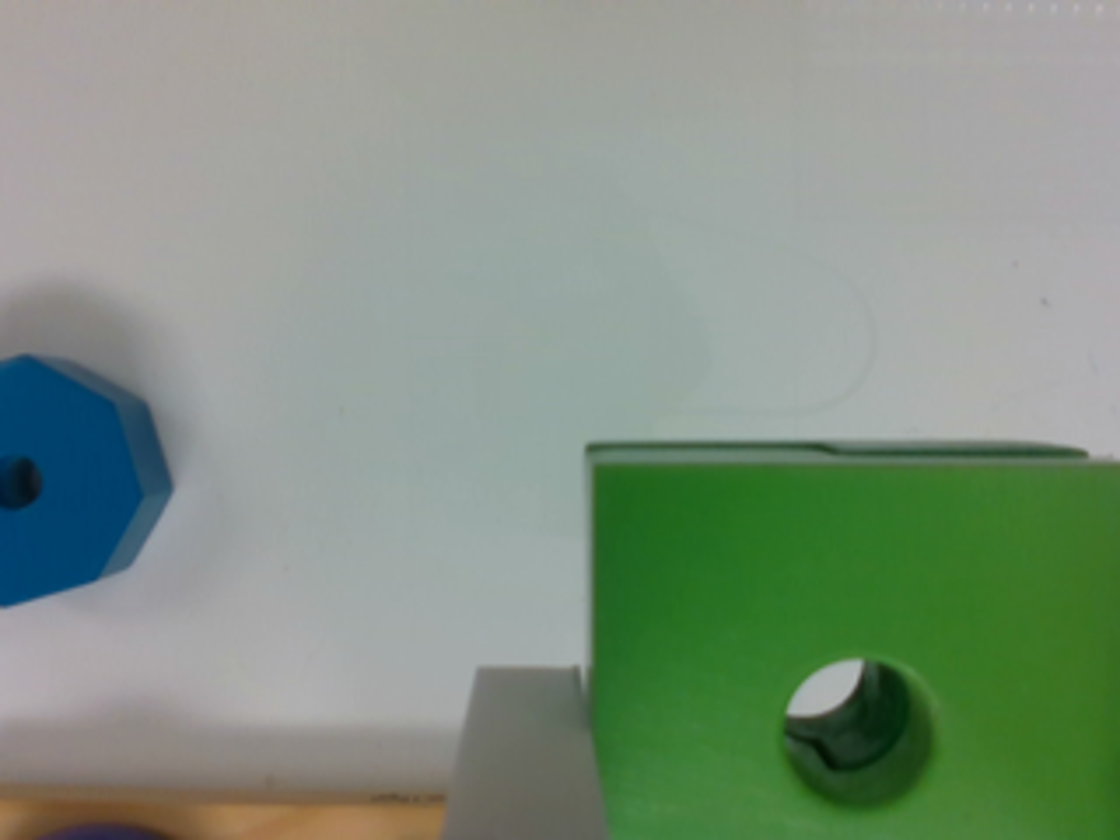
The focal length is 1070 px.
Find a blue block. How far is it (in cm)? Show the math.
Location: (82, 467)
Opposite edges: (85, 372), (85, 582)
Size in pixels = 582 − 372 = 210 px
True size ≈ 6.2 cm
Depth = focal length × true size / size in pixels = 1070 × 6.2 / 210 = 31.6 cm
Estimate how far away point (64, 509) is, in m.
0.318
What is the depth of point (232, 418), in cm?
34.7
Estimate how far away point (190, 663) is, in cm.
34.7
